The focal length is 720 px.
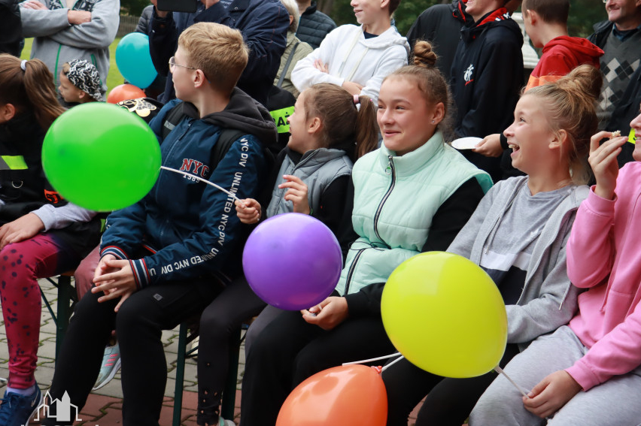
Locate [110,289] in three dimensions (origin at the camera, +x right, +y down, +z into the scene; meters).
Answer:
(-0.86, 0.31, 2.98)

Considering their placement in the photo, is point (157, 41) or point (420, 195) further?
point (157, 41)

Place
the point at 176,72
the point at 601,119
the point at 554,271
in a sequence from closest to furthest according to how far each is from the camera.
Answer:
1. the point at 554,271
2. the point at 176,72
3. the point at 601,119

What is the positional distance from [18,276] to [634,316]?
2495mm

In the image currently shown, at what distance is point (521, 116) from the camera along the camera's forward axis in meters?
2.62

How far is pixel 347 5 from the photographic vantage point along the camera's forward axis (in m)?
18.1

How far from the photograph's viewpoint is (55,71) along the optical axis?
5446mm

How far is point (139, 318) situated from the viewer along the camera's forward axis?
2.89 m

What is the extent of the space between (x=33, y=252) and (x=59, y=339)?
0.49 m

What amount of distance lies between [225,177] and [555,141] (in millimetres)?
1344

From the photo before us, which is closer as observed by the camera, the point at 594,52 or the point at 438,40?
the point at 594,52

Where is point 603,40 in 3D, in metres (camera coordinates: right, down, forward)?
(1.68, -1.03, 4.29)

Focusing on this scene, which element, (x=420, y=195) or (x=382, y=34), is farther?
(x=382, y=34)

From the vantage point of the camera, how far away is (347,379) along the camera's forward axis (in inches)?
90.1

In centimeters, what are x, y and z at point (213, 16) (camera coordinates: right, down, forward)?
(-59, -109, 398)

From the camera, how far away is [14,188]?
347cm

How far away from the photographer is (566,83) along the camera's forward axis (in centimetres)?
266

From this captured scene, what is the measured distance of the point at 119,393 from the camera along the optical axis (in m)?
3.70

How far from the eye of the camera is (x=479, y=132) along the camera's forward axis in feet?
12.2

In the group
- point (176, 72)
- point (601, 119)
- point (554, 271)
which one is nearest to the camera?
point (554, 271)

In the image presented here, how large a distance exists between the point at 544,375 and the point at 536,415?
5.0 inches

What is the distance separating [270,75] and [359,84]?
533 millimetres

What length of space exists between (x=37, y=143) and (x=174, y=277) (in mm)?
1092
